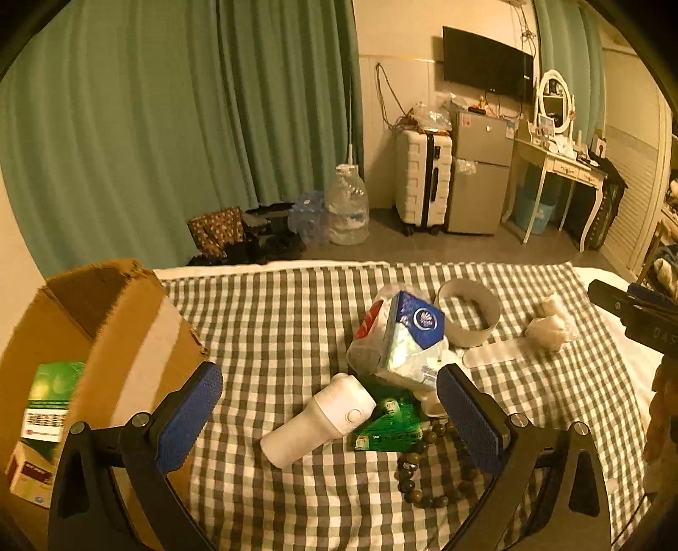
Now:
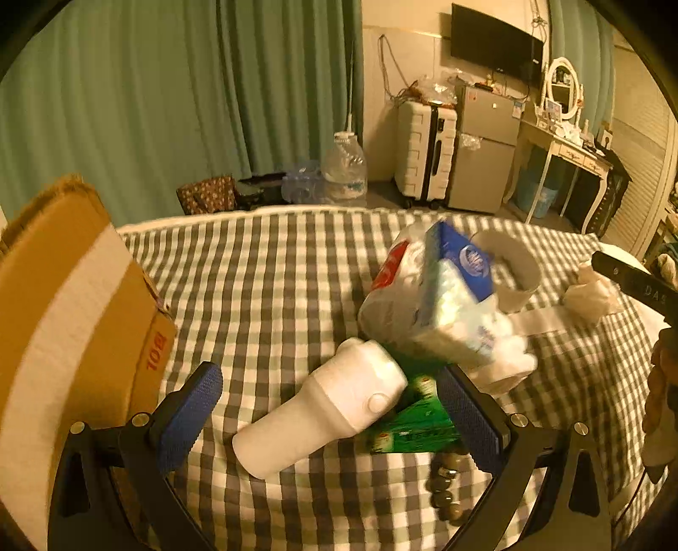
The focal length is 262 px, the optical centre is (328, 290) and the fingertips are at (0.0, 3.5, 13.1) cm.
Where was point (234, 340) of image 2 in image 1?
[257, 373]
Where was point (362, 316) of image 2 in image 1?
[348, 356]
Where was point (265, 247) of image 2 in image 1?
[277, 300]
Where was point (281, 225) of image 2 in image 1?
[289, 280]
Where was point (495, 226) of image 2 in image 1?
[467, 271]
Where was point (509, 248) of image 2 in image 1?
[476, 291]
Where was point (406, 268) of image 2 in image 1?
[382, 319]
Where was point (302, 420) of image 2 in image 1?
[307, 428]
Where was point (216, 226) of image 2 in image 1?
[237, 280]
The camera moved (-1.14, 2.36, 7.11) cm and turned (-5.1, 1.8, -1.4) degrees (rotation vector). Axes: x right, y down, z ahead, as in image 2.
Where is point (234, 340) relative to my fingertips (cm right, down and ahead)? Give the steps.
Match in image 1: (257, 373)
Lens distortion: small
Without the rotation = (257, 373) rotated by (5.1, -1.8, 1.4) degrees = (248, 347)
Disparity in x = 248 - 234 = 14 px
Pixels from centre = 248 - 328 = -80 px
Depth = (focal length * move right - pixels from centre * move ahead) / disparity = (262 * (-1.14) - (-80) * 7.11) / 14 = (-298.68 - (-568.8)) / 14 = 270.12 / 14 = 19.3 cm
Right of the camera ~ -7.4 cm
Down from the camera ~ 3.9 cm
Offset = (right, down, depth) - fingertips = (-7.4, 3.9, 19.3) - (0.0, 3.5, 13.1) = (-7.4, 0.4, 6.2) cm
If I closed now, would that point be between the fingertips? no
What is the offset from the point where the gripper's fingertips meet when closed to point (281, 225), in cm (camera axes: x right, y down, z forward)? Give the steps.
Match in image 1: (289, 280)
Lens distortion: too large to triangulate
Estimated depth ~ 25.7 cm
Right of the camera ~ -4.8 cm
Down from the camera ~ -6.6 cm
Offset = (right, down, depth) - fingertips = (-4.8, -6.6, 25.7) - (0.0, 3.5, 13.1) = (-4.8, -10.1, 12.6) cm
If I closed now, would that point be between the fingertips? no
